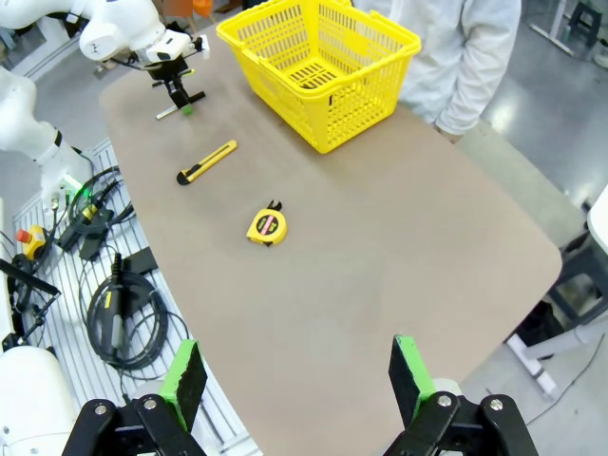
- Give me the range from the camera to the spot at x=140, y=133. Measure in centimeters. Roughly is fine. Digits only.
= 90
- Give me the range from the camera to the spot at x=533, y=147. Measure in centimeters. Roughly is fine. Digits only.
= 151
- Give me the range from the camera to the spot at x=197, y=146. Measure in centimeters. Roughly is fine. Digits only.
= 79
